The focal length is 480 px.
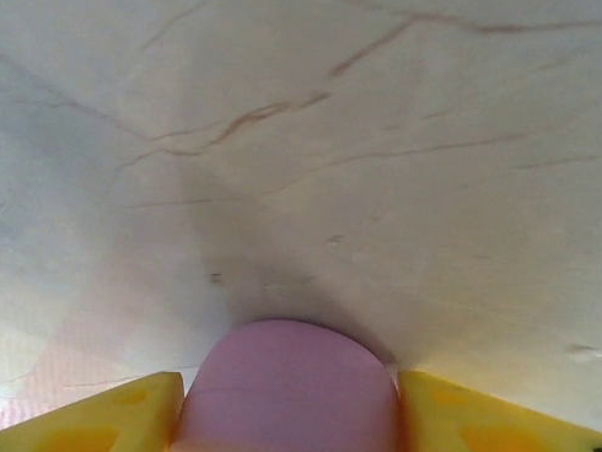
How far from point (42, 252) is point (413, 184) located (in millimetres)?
75

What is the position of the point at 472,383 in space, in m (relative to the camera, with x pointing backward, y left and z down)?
(-0.093, -0.033, 0.030)

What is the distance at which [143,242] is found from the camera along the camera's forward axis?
84 mm

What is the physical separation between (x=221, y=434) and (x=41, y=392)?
4.99 inches

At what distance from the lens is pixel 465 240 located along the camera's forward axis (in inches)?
2.59

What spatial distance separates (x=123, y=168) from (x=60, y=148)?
0.033 feet

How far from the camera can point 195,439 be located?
0.246 ft

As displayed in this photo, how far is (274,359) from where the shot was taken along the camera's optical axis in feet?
0.253

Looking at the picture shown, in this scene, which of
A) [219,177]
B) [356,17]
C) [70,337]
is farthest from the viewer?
[70,337]

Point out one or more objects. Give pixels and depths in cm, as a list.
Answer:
- desk (388,103): 5.3 cm
- lilac case (289,405): 7.2 cm

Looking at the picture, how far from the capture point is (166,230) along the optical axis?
0.079 m

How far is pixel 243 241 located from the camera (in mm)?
77

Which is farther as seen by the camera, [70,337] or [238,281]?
[70,337]

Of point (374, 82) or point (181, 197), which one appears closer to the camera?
point (374, 82)

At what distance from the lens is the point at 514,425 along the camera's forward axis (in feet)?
0.217

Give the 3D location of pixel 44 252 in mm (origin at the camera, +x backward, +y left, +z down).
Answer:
(-94, 51, 5)

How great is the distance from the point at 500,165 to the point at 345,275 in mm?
31

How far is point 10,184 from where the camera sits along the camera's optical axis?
3.16 inches
